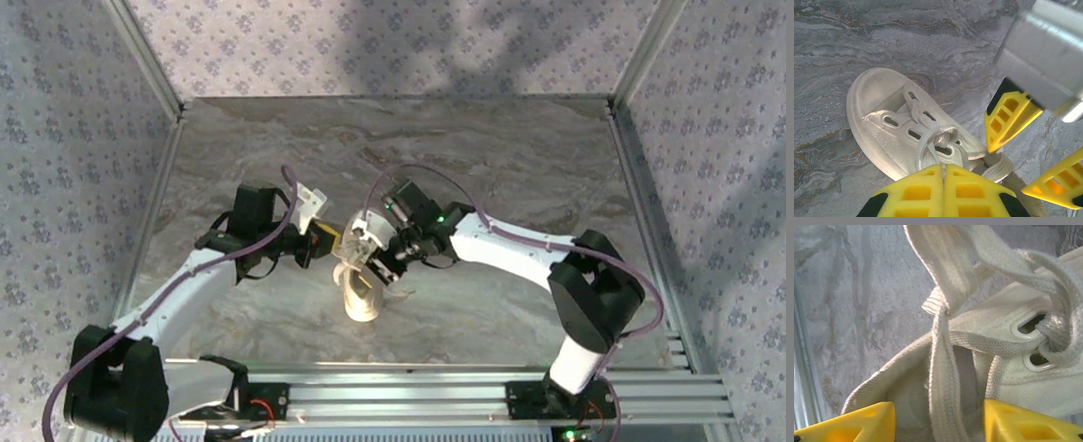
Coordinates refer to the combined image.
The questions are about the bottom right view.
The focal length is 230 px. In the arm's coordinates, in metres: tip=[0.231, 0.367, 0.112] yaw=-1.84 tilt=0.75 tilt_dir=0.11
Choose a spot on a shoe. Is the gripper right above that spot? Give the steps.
Shoe: pixel (1050, 366)
Spot straight below the gripper: (941, 409)
Offset right in the image: about 0.047 m
Offset up in the image: about 0.018 m
Image right, in the arm's axes = (cos(yaw), sin(yaw)) = (cos(-1.84), sin(-1.84)) = (-0.266, -0.964)
Image up, in the arm's axes = (-sin(yaw), cos(yaw)) = (0.964, -0.266)
Move = offset right * image right + offset up * image up = 0.047 * (-0.266, -0.964) + 0.018 * (0.964, -0.266) = (0.005, -0.050) m
New position = tip + move = (0.231, 0.367) + (0.005, -0.050) = (0.236, 0.317) m
Length of the move = sqrt(0.005^2 + (-0.050)^2) = 0.050 m
Lined up (within 0.02 m)? 0.050 >= 0.02, so no
